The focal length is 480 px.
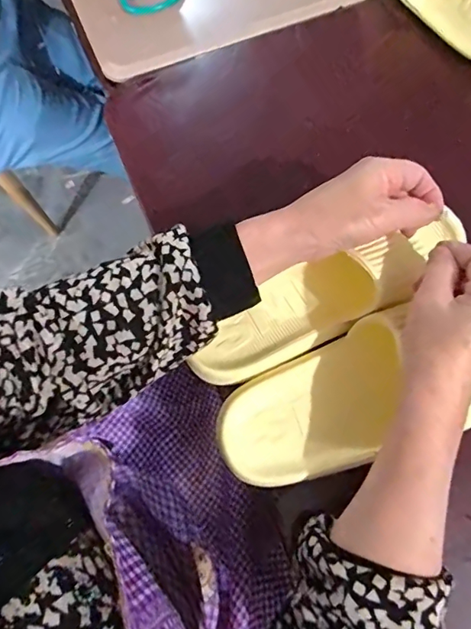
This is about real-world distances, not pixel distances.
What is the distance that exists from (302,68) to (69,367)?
0.418 meters

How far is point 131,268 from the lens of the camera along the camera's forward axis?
350mm

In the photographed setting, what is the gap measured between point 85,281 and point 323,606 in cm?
26.1

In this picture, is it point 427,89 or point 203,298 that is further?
point 427,89

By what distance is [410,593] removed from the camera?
300 millimetres

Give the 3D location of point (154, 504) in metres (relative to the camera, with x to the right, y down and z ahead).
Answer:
(-0.083, 0.195, 0.528)

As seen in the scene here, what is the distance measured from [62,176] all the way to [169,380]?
93.1 cm

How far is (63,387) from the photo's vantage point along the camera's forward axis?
0.351 m

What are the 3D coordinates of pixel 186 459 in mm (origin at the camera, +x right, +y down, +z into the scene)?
(-60, 179, 629)

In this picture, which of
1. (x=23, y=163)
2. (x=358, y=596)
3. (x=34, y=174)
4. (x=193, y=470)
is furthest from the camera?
(x=34, y=174)

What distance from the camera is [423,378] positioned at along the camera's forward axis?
0.313 m

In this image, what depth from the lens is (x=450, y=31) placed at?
50.3 cm

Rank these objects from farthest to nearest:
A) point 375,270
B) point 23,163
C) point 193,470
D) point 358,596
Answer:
point 23,163, point 193,470, point 375,270, point 358,596

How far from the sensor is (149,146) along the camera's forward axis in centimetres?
51.5

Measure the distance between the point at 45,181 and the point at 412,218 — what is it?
4.036 ft

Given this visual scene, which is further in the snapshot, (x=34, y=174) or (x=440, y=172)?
(x=34, y=174)

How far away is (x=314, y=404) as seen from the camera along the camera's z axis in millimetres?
404

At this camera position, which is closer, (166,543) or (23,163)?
(166,543)

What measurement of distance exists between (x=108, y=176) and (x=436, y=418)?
1257mm

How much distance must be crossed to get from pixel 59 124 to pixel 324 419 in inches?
30.43

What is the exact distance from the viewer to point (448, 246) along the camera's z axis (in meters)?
0.347

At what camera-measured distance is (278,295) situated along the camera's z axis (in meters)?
0.426

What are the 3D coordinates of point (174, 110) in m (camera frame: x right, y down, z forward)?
(-0.068, -0.227, 0.515)
